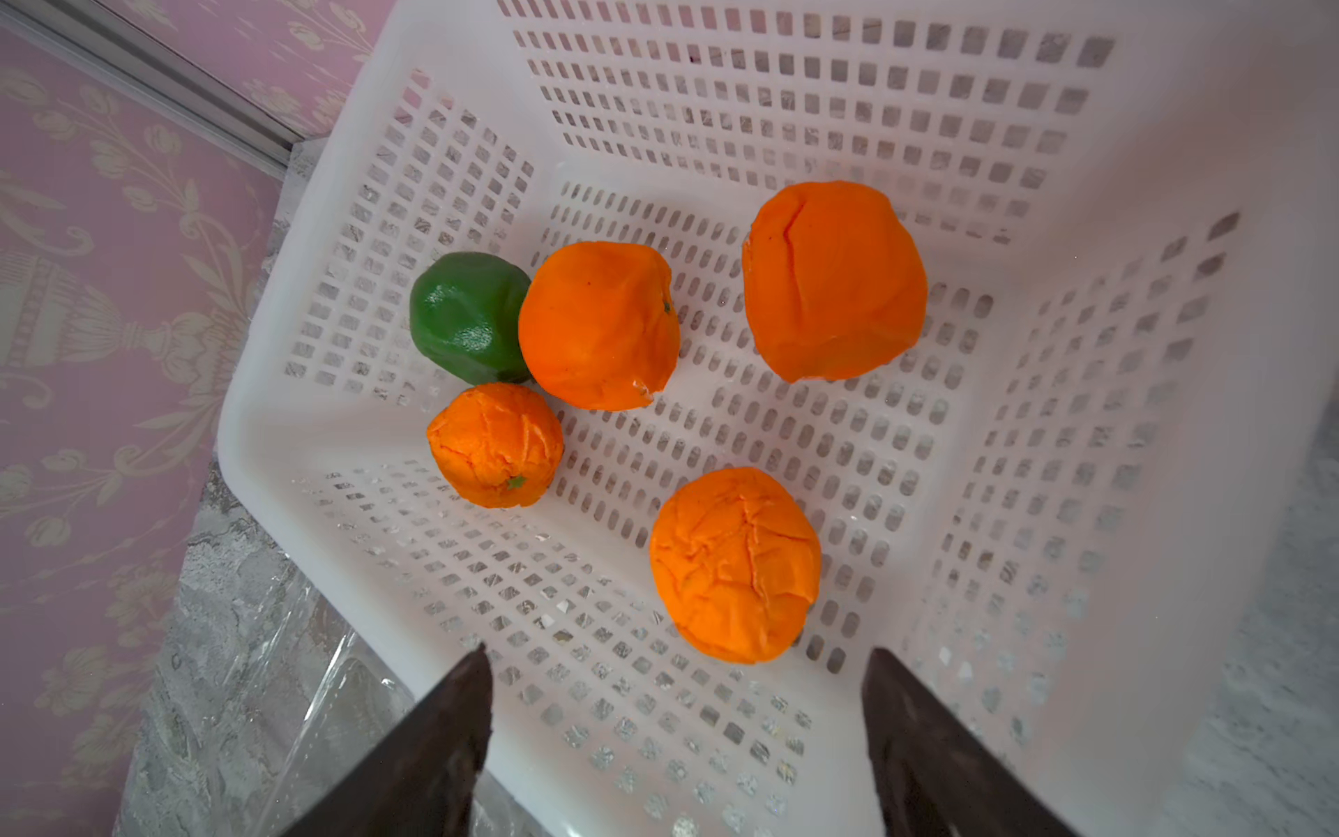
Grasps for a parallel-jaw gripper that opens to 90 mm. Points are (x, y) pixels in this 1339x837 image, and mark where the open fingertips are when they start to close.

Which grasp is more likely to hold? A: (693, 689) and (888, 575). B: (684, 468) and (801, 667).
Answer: B

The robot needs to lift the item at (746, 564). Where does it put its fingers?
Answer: [[701, 452], [793, 675]]

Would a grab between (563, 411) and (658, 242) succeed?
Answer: Yes

